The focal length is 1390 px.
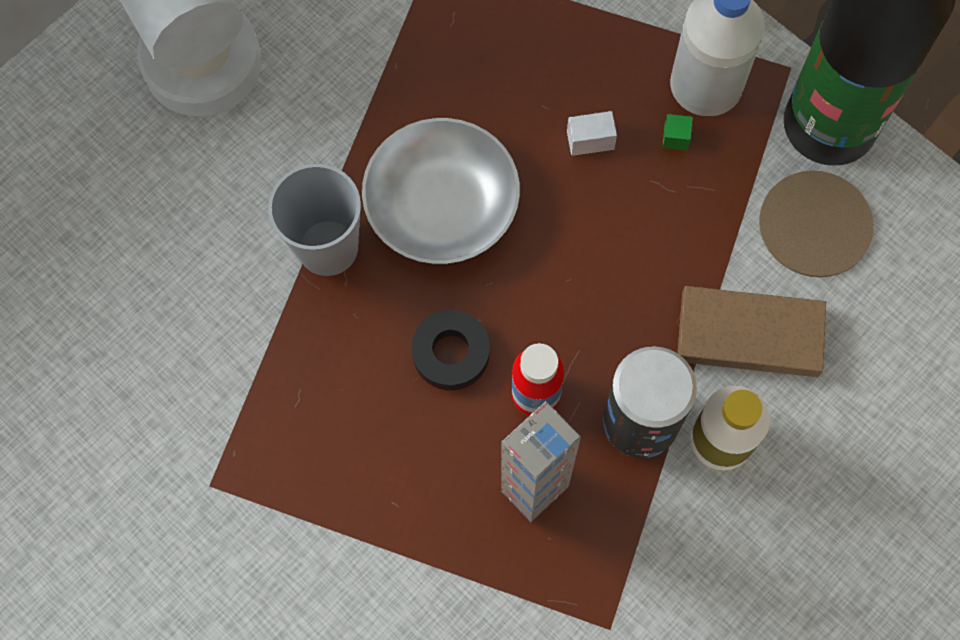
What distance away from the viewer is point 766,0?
206.1cm

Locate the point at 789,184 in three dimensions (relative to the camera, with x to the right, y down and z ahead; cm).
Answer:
(28.4, -12.4, 127.5)

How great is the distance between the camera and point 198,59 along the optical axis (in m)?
1.225

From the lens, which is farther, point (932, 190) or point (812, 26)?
point (812, 26)

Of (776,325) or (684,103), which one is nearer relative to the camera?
(776,325)

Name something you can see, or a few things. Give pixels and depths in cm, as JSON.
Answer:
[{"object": "bowl", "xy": [440, 190], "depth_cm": 127.7}, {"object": "box", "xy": [752, 331], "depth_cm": 121.5}]

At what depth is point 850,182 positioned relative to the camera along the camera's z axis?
1.279 metres

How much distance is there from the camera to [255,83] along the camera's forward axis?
131.4 cm

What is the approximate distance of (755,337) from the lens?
121.3cm

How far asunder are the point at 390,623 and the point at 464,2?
590 mm

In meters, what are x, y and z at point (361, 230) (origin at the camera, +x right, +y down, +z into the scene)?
(-0.108, -0.082, 1.271)

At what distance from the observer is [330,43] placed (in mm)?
1331

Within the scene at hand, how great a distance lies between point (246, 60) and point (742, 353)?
525 millimetres

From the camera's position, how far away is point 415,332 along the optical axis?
122.0 centimetres

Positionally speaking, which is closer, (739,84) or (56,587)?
(56,587)

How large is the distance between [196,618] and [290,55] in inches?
20.89

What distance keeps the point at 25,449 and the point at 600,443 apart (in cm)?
50.1

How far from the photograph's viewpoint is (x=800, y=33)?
2.043 meters
